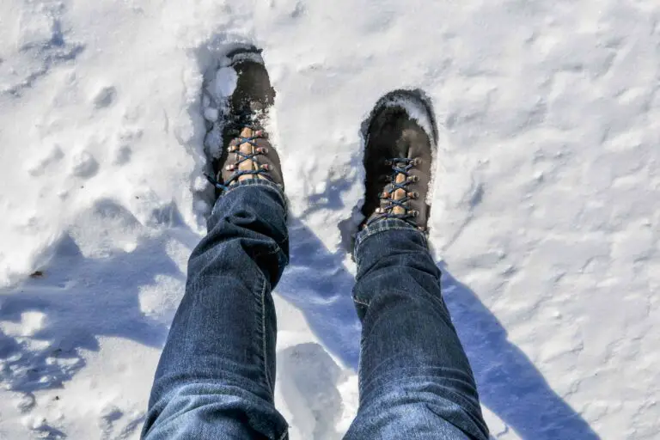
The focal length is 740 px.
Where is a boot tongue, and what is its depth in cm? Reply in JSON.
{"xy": [247, 151], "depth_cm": 112.9}
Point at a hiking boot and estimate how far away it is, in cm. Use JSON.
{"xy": [247, 126], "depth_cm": 114.2}
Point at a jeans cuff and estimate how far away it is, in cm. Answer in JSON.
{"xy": [384, 228], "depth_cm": 111.6}
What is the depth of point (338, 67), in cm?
109.3
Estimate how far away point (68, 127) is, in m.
1.084
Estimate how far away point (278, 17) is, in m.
1.083
